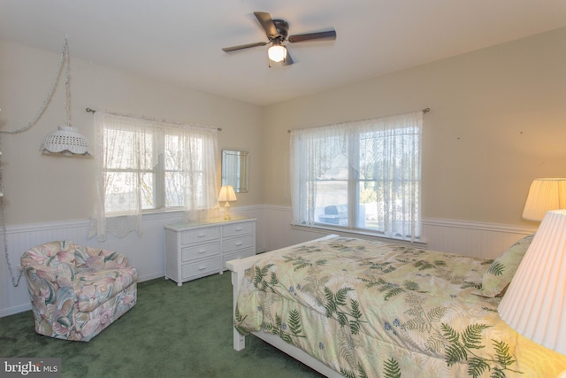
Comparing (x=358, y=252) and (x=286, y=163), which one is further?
(x=286, y=163)

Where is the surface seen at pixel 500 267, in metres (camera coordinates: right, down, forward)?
(1.17, 0.42, 1.52)

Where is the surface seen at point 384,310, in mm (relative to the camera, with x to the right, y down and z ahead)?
(549, 657, 1536)

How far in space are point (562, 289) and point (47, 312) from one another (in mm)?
3207

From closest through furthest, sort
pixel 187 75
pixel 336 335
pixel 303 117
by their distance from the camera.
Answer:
pixel 336 335 → pixel 187 75 → pixel 303 117

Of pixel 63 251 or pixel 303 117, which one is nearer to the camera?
pixel 63 251

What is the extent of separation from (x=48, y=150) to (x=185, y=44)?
5.13 feet

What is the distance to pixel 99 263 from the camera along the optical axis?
9.48 feet

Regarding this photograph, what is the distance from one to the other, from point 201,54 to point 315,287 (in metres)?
2.60

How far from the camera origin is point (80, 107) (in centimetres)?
318

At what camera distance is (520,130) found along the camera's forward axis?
8.88 feet

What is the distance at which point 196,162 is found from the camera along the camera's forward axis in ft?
13.5

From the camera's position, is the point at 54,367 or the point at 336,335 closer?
the point at 336,335

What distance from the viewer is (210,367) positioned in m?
2.04

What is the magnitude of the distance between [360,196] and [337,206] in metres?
0.40

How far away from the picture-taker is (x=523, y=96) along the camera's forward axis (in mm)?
2680

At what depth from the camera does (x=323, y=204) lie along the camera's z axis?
4289 millimetres

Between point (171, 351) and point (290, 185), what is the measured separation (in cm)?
291

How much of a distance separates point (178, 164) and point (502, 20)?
379cm

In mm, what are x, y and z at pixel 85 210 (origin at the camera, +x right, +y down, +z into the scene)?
(-2277, 245, 3262)

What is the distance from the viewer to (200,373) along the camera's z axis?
6.51ft

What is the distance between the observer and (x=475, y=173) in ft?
9.70

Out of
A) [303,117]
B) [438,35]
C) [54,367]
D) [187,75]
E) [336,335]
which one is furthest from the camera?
[303,117]
